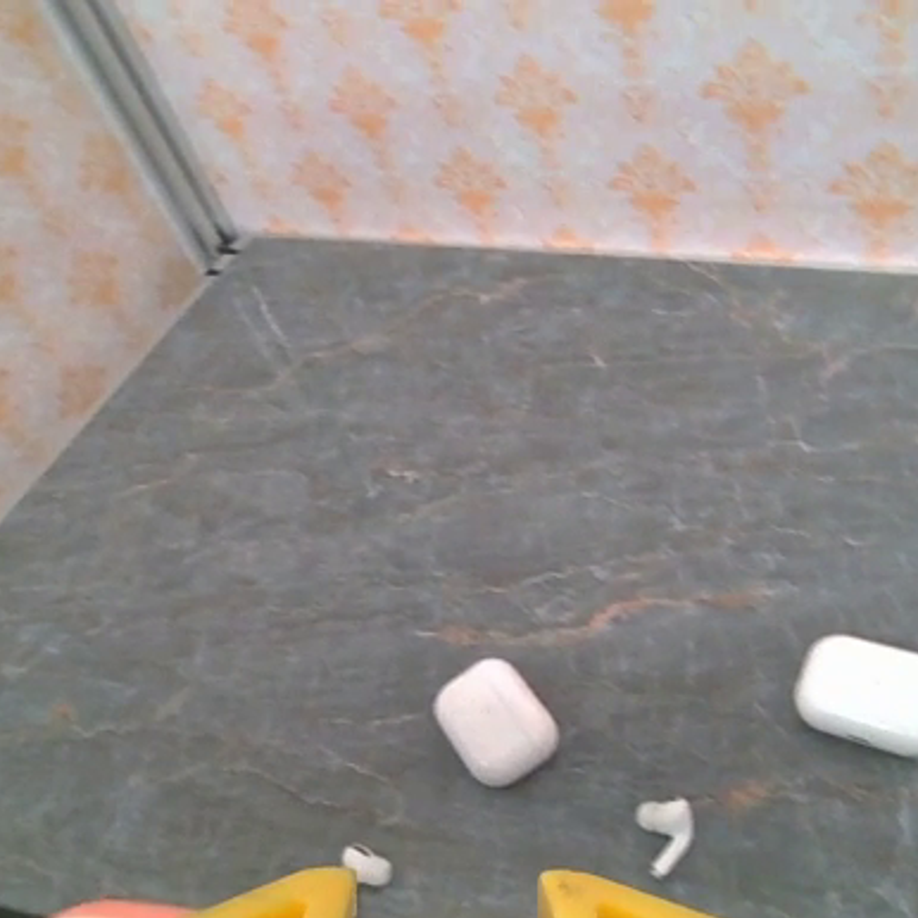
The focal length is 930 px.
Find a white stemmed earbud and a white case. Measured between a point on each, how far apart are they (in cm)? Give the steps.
White stemmed earbud: pixel (667, 819), depth ≈ 38.2 cm
White case: pixel (878, 695), depth ≈ 37.8 cm
Difference across the image ≈ 10.0 cm
Depth difference = 38.2 - 37.8 = 0.4 cm
Straight-line distance = √(difference across the image² + depth difference²) = √(10.0² + 0.4²) = 10.0 cm
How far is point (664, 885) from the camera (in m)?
0.38
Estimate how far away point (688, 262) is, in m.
0.61
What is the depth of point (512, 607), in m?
0.48
